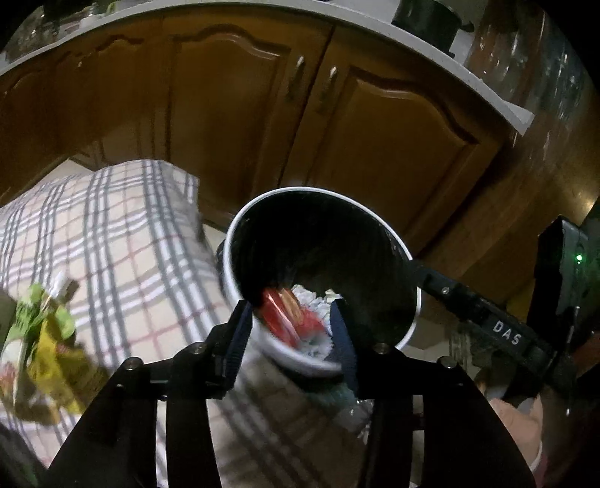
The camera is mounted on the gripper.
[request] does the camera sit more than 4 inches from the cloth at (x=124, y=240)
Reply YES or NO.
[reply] YES.
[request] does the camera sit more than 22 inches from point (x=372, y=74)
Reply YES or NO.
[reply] NO.
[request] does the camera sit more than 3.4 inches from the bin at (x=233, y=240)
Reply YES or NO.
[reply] YES.
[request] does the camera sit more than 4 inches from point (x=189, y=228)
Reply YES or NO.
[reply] YES.
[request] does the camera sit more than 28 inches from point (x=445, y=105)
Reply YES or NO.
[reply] NO.
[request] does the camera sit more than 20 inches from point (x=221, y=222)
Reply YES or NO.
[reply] YES.
